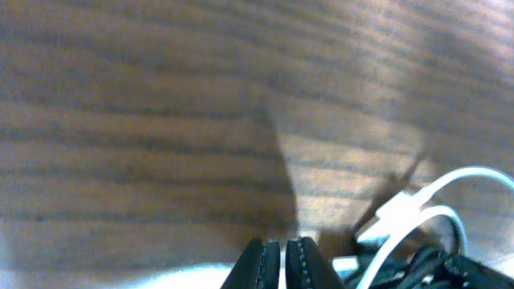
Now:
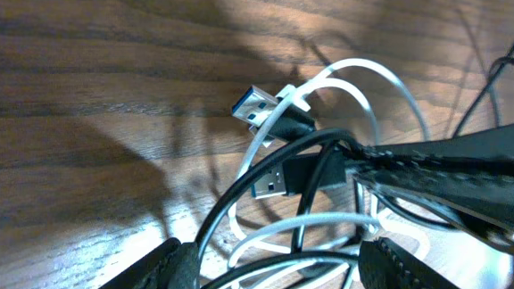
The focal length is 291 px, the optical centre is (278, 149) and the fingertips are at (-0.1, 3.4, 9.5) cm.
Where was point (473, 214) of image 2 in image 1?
out of view
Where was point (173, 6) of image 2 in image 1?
[298, 124]
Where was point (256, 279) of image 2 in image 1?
out of view
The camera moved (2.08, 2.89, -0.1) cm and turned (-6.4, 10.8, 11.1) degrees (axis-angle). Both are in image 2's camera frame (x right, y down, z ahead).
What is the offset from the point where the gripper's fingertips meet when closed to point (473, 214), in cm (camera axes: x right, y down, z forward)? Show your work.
Same point in image 1: out of view, so can't triangulate
Depth by eye ~ 10.1 cm
Right of the camera = (x - centre x) * depth / focal length = (473 - 278) * 10.1 / 291 = 6.8 cm
Down from the camera = (y - centre y) * depth / focal length = (214 - 149) * 10.1 / 291 = 2.3 cm
Offset = (right, down, depth) - fingertips = (6.8, 2.3, 10.1) - (-0.1, 3.4, 9.5) = (6.9, -1.1, 0.6) cm
Between the fingers? no
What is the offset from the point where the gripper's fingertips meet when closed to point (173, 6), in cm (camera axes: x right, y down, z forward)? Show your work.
Same point in image 1: (298, 124)
Lens distortion: small
With the camera's turn undone = (298, 124) rotated by (6.4, -10.8, -11.1) degrees = (235, 93)
Parallax in y = 93 - 6 = 87 px
Pixels from centre = 93 - 149 = -56 px
Depth = (focal length * move down - pixels from centre * move ahead) / parallax = (291 * 2.89 - (-56) * (-0.1)) / 87 = (840.99 - 5.6) / 87 = 835.39 / 87 = 9.6 cm
Right of the camera = (x - centre x) * depth / focal length = (173 - 278) * 9.6 / 291 = -3.5 cm
Down from the camera = (y - centre y) * depth / focal length = (6 - 149) * 9.6 / 291 = -4.7 cm
Offset = (right, down, depth) - fingertips = (-3.5, -4.7, 9.6) - (-0.1, 3.4, 9.5) = (-3.4, -8.1, 0.1) cm
Between the fingers? no
